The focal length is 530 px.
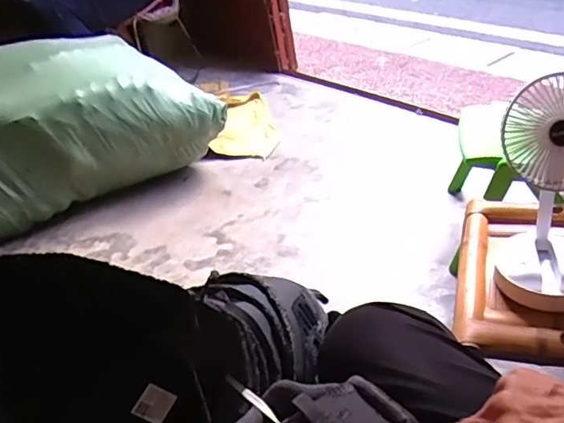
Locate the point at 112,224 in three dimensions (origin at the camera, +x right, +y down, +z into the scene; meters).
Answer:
(-0.455, 0.038, 1.617)

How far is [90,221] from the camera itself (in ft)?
5.384

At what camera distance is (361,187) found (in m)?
1.587

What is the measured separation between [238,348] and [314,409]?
0.118 meters

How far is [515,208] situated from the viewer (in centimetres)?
93.7

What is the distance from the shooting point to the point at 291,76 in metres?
2.482

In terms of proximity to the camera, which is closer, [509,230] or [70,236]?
[509,230]

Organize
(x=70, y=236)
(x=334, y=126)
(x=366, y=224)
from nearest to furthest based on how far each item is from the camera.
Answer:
(x=366, y=224) < (x=70, y=236) < (x=334, y=126)

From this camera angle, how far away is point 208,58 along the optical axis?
276.7 centimetres

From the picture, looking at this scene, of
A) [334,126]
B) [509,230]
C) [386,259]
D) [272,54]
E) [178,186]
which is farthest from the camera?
[272,54]

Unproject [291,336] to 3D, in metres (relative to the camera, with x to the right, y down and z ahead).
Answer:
(0.012, 0.121, 0.518)

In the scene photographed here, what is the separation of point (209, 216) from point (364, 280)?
22.52 inches

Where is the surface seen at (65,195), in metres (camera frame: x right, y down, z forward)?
(-0.582, -0.041, 1.640)

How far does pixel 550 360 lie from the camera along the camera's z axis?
663mm

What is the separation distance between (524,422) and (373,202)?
1264mm

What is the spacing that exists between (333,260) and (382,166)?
54.9 centimetres

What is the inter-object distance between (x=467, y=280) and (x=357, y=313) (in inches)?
15.62

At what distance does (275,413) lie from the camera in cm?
39.5

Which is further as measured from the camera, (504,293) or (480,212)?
(480,212)

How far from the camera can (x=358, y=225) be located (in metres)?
1.396

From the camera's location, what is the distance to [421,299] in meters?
1.144

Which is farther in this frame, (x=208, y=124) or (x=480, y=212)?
(x=208, y=124)

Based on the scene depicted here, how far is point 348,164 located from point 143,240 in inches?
25.18
